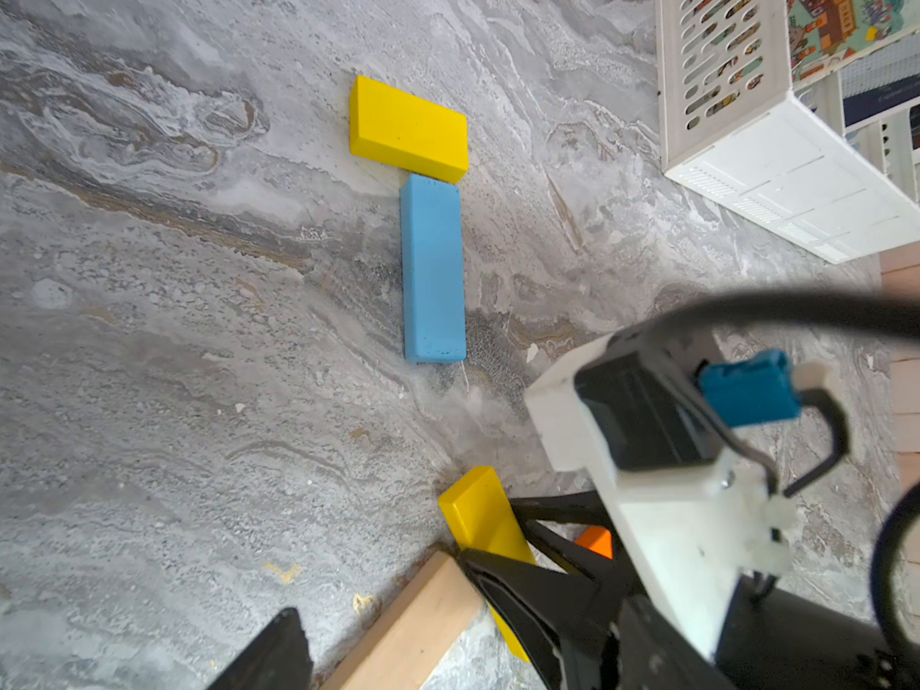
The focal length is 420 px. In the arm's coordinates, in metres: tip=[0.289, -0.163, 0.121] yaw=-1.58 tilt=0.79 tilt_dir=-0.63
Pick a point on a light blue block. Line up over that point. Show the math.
Light blue block: at (434, 278)
Going straight down, the gripper lands at: (343, 534)
Gap right in the image ≈ 0.035 m
Gap up in the image ≈ 0.112 m
Image right, in the arm's axes = (cos(yaw), sin(yaw)) = (cos(-1.58), sin(-1.58)) = (-0.009, -1.000)
Image up, in the arm's axes = (-sin(yaw), cos(yaw)) = (1.000, -0.009)
Move = gap right × image right + gap up × image up = 0.035 × (-0.009, -1.000) + 0.112 × (1.000, -0.009) = (0.112, -0.036) m
Goal = tip + move = (0.289, -0.163) + (0.112, -0.036) = (0.401, -0.199) m
Distance to move = √(0.112² + (-0.036)²) = 0.118 m
Lined up already (within 0.02 m)? 0.118 ≥ 0.02, so no
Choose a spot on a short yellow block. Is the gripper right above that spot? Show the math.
Short yellow block: at (407, 128)
Going straight down, the gripper lands at: (343, 534)
Gap right in the image ≈ 0.018 m
Gap up in the image ≈ 0.181 m
Image right, in the arm's axes = (cos(yaw), sin(yaw)) = (cos(-1.58), sin(-1.58)) = (-0.009, -1.000)
Image up, in the arm's axes = (-sin(yaw), cos(yaw)) = (1.000, -0.009)
Move = gap right × image right + gap up × image up = 0.018 × (-0.009, -1.000) + 0.181 × (1.000, -0.009) = (0.181, -0.020) m
Goal = tip + move = (0.289, -0.163) + (0.181, -0.020) = (0.470, -0.183) m
Distance to move = √(0.181² + (-0.020)²) = 0.182 m
Lined up (within 0.02 m)? 0.182 ≥ 0.02, so no
